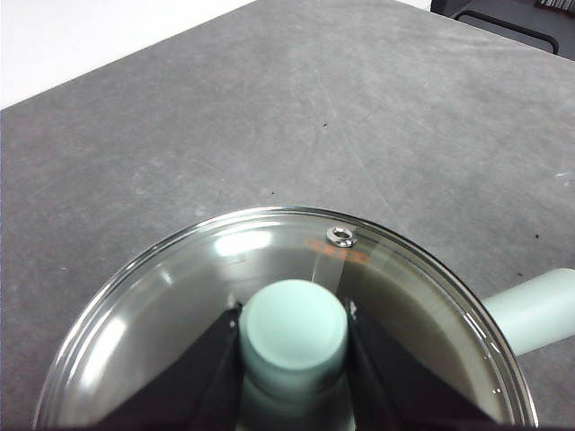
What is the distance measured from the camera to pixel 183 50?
0.56 meters

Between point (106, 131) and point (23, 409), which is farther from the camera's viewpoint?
point (106, 131)

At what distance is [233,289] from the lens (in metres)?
0.18

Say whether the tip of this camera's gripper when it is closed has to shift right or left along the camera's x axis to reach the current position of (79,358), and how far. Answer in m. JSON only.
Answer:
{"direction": "left", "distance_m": 0.075}

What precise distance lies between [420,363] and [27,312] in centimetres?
31.0

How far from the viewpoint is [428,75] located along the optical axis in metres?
0.54

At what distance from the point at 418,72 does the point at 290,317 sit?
0.52 metres

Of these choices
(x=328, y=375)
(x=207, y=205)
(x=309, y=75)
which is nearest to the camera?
(x=328, y=375)

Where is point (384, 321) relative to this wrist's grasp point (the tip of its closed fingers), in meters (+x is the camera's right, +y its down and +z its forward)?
(0.039, 0.018, 0.041)

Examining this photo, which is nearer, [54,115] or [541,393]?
[541,393]

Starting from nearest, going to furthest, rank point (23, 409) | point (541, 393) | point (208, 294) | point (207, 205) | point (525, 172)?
point (208, 294), point (23, 409), point (541, 393), point (207, 205), point (525, 172)

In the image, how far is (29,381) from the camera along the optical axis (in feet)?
0.89

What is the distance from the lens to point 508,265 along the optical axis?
0.35 metres

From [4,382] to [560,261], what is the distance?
1.437ft

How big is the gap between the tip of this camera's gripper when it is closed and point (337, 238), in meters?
0.07

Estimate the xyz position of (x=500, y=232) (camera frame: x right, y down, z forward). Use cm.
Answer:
(18.9, 1.5, 37.5)

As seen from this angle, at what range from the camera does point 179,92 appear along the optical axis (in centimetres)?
49.6

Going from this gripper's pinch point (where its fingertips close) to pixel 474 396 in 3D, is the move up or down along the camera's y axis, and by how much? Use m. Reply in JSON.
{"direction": "down", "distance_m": 0.037}

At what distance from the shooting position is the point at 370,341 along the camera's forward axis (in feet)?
0.34

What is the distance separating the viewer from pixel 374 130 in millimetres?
464

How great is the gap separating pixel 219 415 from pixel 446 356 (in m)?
0.10

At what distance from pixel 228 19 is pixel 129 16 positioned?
0.16 m

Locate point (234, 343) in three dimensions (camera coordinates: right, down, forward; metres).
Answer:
(-0.015, 0.033, 0.106)

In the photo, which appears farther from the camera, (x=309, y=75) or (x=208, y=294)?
(x=309, y=75)

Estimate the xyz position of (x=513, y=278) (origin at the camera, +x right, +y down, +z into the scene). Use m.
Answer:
(0.184, 0.053, 0.344)

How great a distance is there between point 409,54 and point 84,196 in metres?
0.46

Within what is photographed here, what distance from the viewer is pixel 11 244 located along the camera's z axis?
0.34 m
